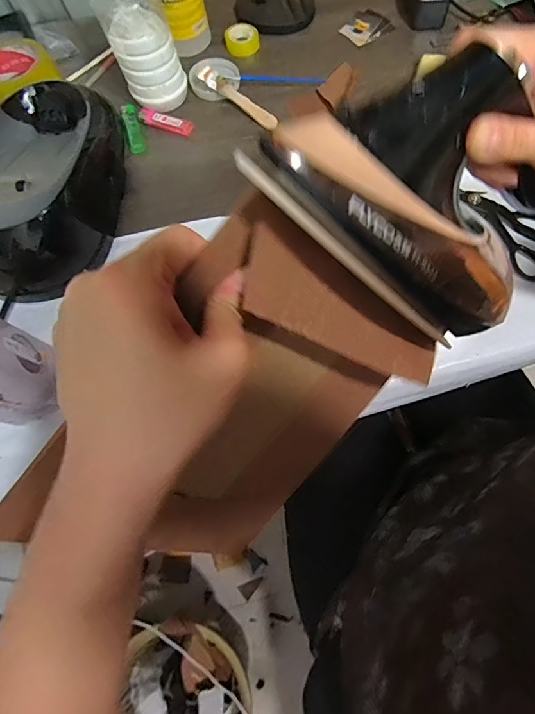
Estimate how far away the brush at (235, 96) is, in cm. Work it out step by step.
Edge pixels: (199, 70), (274, 128)
Actual size parallel to the image plane ≈ 13.2 cm
Size in pixels = sqrt((274 - 199)^2 + (128 - 70)^2) = 95 px
Focal length ≈ 430 px
Distance from the camera = focal length * actual size / size in pixels = 430 * 13.2 / 95 = 59.7 cm
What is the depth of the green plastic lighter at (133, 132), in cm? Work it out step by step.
Edge pixels: (127, 104), (140, 155)
Actual size parallel to the image plane ≈ 7.2 cm
Size in pixels = sqrt((140 - 127)^2 + (155 - 104)^2) = 53 px
Distance from the camera = focal length * actual size / size in pixels = 430 * 7.2 / 53 = 58.4 cm
